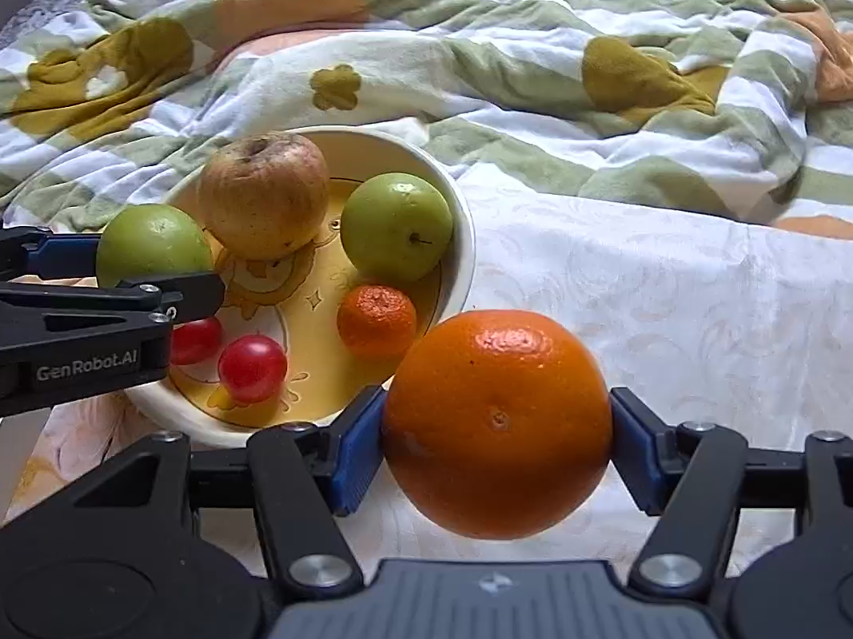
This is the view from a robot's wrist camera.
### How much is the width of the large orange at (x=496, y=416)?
4.8 centimetres wide.

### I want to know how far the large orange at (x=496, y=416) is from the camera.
Roughly 11.5 centimetres from the viewpoint.

